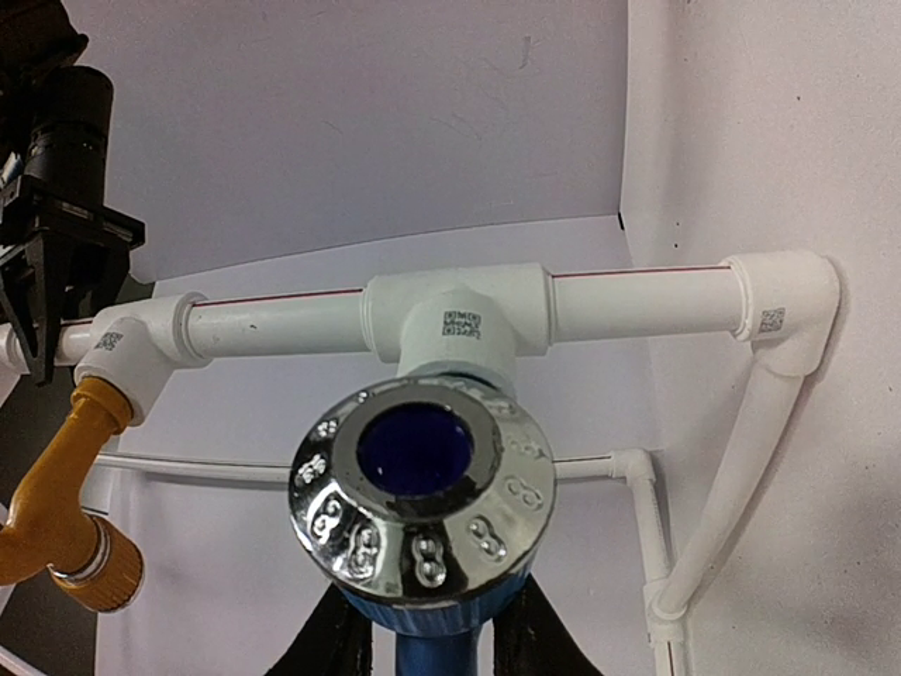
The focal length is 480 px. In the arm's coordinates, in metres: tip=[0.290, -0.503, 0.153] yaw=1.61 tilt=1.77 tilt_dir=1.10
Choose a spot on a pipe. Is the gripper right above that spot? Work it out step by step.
Pipe: pixel (629, 303)
Spot straight below the gripper: (440, 572)
Offset right in the image ≈ 0.066 m
Offset up in the image ≈ -0.063 m, ignoring height (the point only appears above the landing spot because of the viewpoint)
Image right, in the arm's axes = (cos(yaw), sin(yaw)) = (cos(1.61), sin(1.61)) = (-0.039, 0.999)
Image up, in the arm's axes = (-sin(yaw), cos(yaw)) = (-0.999, -0.039)
Move = offset right × image right + offset up × image up = 0.066 × (-0.039, 0.999) + (-0.063) × (-0.999, -0.039) = (0.060, 0.068) m
Goal = tip + move = (0.290, -0.503) + (0.060, 0.068) = (0.350, -0.435) m
Distance to move = √(0.060² + 0.068²) = 0.091 m
Lined up (within 0.02 m)? 0.091 ≥ 0.02, so no
